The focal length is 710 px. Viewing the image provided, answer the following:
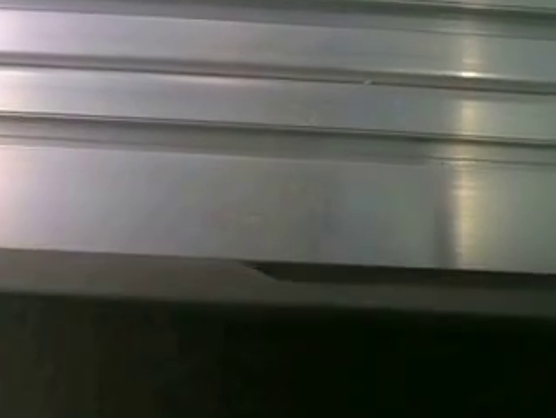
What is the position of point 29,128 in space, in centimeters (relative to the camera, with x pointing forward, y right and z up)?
(20.6, -7.4, 2.4)

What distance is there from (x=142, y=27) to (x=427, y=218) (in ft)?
0.338

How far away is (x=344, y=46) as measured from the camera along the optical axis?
213 mm

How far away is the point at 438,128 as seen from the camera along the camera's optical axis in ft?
0.713

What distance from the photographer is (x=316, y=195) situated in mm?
214

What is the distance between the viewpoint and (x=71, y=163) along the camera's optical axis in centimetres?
20.7

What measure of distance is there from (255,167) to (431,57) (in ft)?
0.205

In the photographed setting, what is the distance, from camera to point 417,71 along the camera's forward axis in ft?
0.707

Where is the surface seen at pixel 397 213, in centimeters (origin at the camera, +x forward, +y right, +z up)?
(21.6, 3.6, -0.1)

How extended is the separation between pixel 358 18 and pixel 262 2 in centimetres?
2.9

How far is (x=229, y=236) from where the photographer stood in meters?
0.211

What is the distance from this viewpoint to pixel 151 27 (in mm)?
208

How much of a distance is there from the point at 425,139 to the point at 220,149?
6.2 centimetres

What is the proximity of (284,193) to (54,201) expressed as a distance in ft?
0.226

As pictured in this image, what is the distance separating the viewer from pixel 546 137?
22.0cm

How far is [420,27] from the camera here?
215 millimetres

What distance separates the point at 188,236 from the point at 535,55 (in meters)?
0.119

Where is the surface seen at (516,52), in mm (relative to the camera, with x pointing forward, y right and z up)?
(218, 72, 47)
